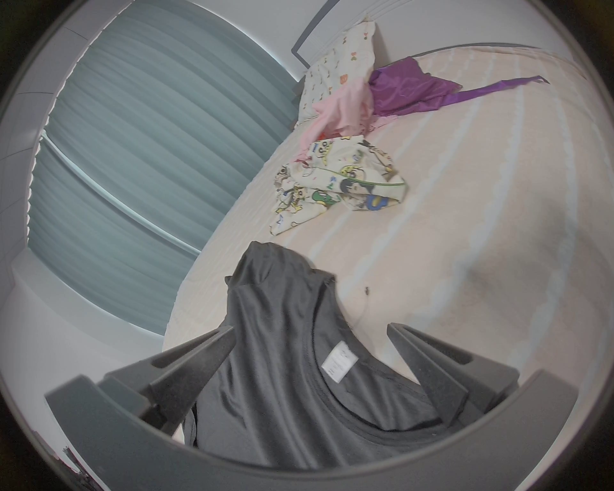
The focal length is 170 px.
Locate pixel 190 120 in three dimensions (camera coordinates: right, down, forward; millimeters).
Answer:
(-911, -984, 939)

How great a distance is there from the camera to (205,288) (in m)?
0.54

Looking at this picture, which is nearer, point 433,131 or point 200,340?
point 200,340

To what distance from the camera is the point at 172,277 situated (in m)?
1.45

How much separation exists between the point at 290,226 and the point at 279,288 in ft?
0.38

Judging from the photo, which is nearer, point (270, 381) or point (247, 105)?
point (270, 381)

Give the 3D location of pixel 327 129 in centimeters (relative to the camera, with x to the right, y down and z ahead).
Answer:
(4.0, -22.0, 27.3)

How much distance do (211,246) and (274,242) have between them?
0.74 meters

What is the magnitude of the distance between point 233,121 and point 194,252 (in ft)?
4.04

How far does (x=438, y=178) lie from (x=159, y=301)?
2411 mm

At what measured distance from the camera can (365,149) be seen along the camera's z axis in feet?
0.62

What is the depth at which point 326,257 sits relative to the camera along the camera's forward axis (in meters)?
0.21

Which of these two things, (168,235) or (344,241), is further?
(168,235)

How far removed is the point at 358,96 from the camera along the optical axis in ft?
0.81

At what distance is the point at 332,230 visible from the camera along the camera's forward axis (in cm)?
22.9

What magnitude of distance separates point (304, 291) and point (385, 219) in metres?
0.13

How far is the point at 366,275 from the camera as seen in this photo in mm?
160

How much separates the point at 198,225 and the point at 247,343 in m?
1.49

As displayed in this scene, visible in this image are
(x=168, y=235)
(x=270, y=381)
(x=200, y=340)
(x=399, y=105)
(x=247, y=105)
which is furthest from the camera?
(x=168, y=235)

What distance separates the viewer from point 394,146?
0.23 meters

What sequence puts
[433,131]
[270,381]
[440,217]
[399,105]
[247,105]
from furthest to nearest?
[247,105], [399,105], [433,131], [270,381], [440,217]

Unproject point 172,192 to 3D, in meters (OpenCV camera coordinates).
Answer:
(-1.141, -0.449, 1.133)

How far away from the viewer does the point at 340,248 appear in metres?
0.20
